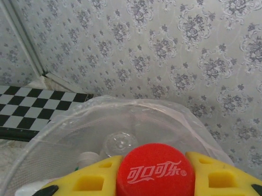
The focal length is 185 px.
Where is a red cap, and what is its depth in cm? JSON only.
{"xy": [155, 175], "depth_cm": 6.8}
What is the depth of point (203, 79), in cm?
38.5
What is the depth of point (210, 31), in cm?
31.7
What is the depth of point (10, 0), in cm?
57.6
